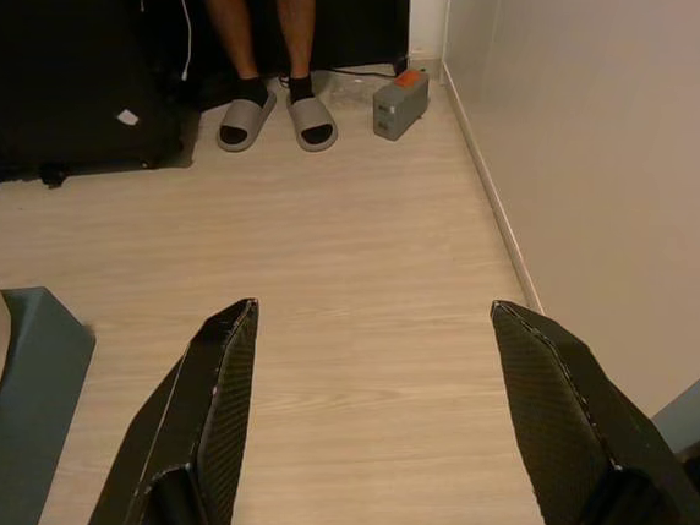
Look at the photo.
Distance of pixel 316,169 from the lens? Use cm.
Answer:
Estimated at 125.5 cm.
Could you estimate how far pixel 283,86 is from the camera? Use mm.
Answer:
About 1473 mm.
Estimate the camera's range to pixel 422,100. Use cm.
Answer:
Somewhere near 133.5 cm.
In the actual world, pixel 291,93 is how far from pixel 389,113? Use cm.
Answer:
Close to 28.3 cm.
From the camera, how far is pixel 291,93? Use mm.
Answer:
Estimated at 1341 mm.
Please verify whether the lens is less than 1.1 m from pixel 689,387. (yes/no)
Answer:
Yes.
